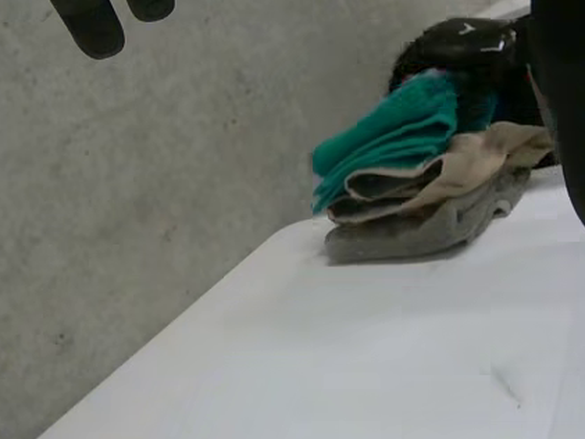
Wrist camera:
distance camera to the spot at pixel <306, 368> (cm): 50.8
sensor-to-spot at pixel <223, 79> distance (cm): 94.1
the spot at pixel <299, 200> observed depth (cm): 105.0
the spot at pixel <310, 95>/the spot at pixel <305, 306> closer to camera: spot at pixel <305, 306>
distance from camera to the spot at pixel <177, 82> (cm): 86.0
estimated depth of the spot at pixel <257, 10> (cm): 103.8
